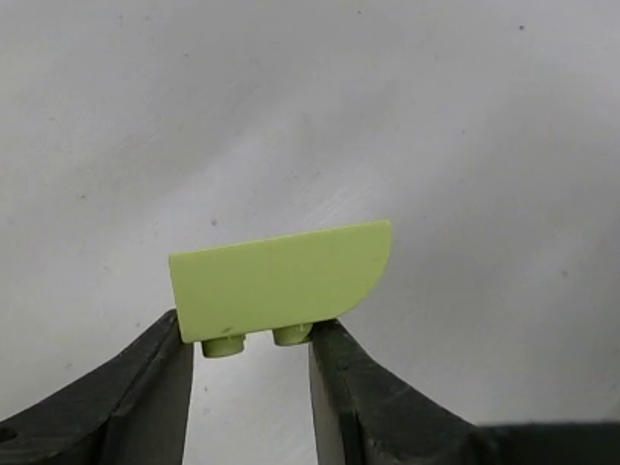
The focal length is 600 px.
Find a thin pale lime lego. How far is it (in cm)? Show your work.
Location: (280, 281)
Endpoints: (174, 303), (384, 269)
Size in the image = sqrt((384 - 174)^2 + (303 - 269)^2) = 213 px
Actual size ≈ 4.4 cm
Depth = focal length * actual size / size in the image = 600 * 4.4 / 213 = 12.4 cm
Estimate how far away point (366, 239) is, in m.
0.12
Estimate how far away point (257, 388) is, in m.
0.32
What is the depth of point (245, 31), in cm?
41.8
